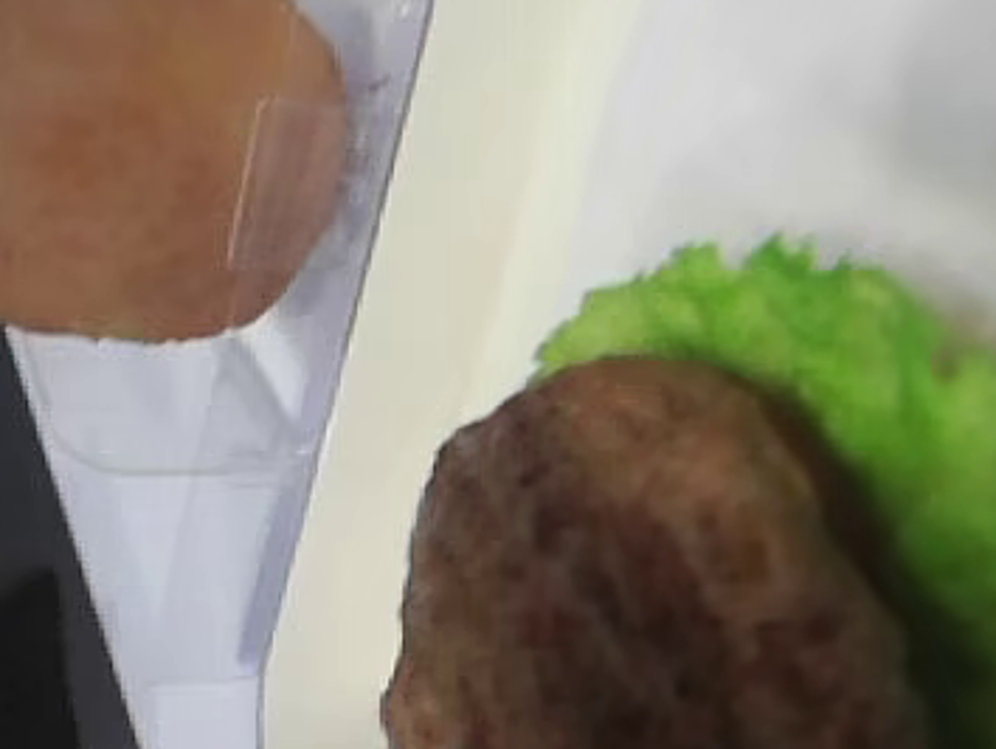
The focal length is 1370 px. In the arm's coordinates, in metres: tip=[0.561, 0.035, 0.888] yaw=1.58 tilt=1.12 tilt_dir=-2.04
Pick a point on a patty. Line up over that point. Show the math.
Patty: at (656, 727)
Spot straight below the gripper: (788, 627)
Offset right in the image ≈ -0.016 m
Offset up in the image ≈ -0.012 m
Image right, in the arm's axes = (cos(yaw), sin(yaw)) = (cos(1.58), sin(1.58)) = (-0.009, 1.000)
Image up, in the arm's axes = (-sin(yaw), cos(yaw)) = (-1.000, -0.009)
Move = offset right · image right + offset up · image up = -0.016 · (-0.009, 1.000) + (-0.012) · (-1.000, -0.009) = (0.012, -0.016) m
Goal = tip + move = (0.561, 0.035) + (0.012, -0.016) = (0.573, 0.019) m
Distance to move = √(0.012² + (-0.016)²) = 0.02000 m
Lined up before the move (within 0.02 m)? 0.02000 ≥ 0.02, so no
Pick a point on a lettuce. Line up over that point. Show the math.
Lettuce: at (929, 426)
Spot straight below the gripper: (788, 627)
Offset right in the image ≈ 0.002 m
Offset up in the image ≈ 0.020 m
Image right, in the arm's axes = (cos(yaw), sin(yaw)) = (cos(1.58), sin(1.58)) = (-0.009, 1.000)
Image up, in the arm's axes = (-sin(yaw), cos(yaw)) = (-1.000, -0.009)
Move = offset right · image right + offset up · image up = 0.002 · (-0.009, 1.000) + 0.020 · (-1.000, -0.009) = (-0.020, 0.002) m
Goal = tip + move = (0.561, 0.035) + (-0.020, 0.002) = (0.541, 0.037) m
Distance to move = √((-0.020)² + 0.002²) = 0.02010 m
Lined up before the move (within 0.02 m)? 0.02010 ≥ 0.02, so no
